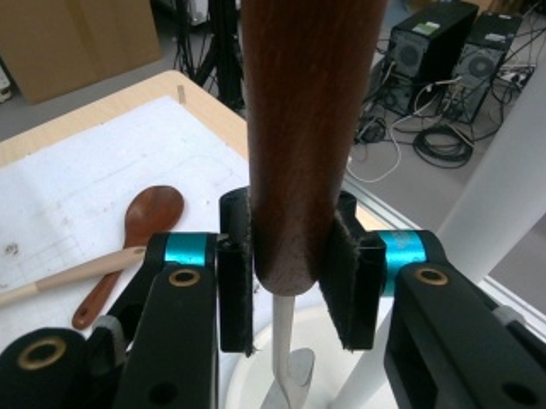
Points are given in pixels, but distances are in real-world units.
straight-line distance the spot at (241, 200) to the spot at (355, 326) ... 4 cm
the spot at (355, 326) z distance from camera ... 9 cm
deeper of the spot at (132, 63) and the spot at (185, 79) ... the spot at (132, 63)
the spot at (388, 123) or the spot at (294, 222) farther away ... the spot at (388, 123)
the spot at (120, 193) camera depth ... 52 cm
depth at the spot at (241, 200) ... 10 cm
